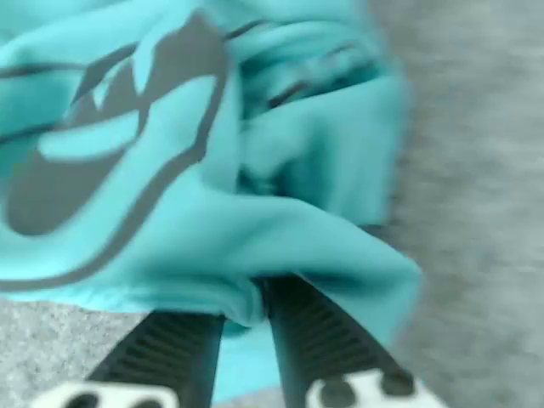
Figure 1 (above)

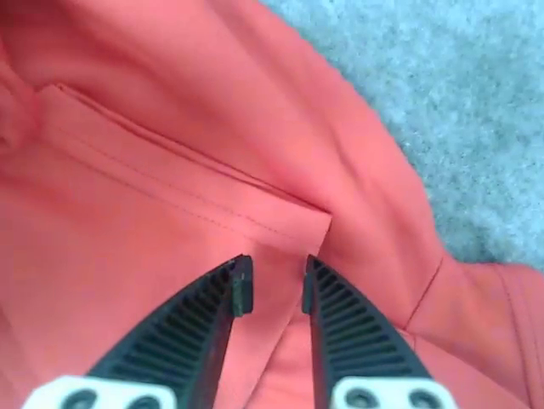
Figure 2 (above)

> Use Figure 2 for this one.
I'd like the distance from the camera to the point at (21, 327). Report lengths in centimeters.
15.0 centimetres
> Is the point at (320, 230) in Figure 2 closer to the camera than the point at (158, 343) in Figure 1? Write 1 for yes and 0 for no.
0
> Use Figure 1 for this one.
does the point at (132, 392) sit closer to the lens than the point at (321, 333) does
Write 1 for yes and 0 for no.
1
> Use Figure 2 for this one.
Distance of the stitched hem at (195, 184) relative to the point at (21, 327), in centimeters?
8.8 centimetres
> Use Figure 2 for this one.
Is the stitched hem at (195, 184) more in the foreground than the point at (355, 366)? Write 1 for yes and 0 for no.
0
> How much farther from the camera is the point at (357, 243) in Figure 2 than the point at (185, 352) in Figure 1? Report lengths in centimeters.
6.3 centimetres
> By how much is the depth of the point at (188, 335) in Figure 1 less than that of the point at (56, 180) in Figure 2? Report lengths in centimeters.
5.4 centimetres
